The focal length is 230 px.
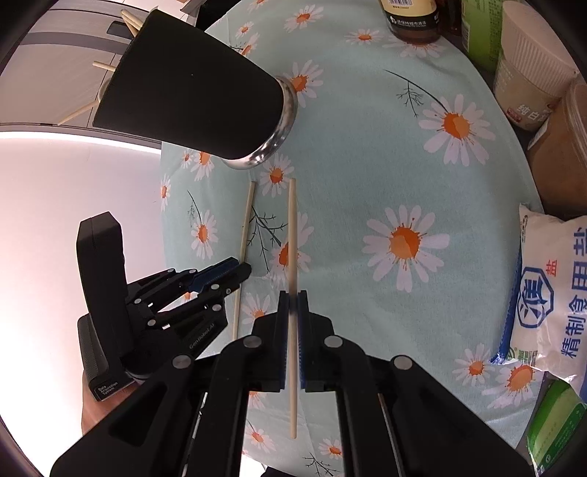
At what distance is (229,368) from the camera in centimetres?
6.4

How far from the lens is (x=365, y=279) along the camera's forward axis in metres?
0.162

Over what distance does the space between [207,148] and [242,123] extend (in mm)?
46

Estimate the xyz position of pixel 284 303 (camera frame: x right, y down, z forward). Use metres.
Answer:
(-0.003, 0.030, 0.111)

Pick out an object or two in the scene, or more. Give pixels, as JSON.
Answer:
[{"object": "paper cup", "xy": [528, 73]}, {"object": "white salt bag", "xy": [550, 293]}]

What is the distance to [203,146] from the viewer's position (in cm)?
18.7

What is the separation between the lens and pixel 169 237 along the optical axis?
1.101 feet

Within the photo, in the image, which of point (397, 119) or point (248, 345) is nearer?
point (248, 345)

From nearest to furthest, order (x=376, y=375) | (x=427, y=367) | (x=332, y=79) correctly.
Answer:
(x=376, y=375), (x=427, y=367), (x=332, y=79)

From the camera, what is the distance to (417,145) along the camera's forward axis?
135 millimetres

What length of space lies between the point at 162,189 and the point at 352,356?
1.344 ft

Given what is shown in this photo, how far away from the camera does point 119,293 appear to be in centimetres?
9.6

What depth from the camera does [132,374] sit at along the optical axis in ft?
0.308

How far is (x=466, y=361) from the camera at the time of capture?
0.112 meters

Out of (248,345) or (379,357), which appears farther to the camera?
(379,357)

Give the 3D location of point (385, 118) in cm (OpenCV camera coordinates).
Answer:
(7.5, -9.8, 14.7)

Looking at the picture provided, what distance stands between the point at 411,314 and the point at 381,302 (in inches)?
1.00

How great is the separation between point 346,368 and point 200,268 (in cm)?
25.8
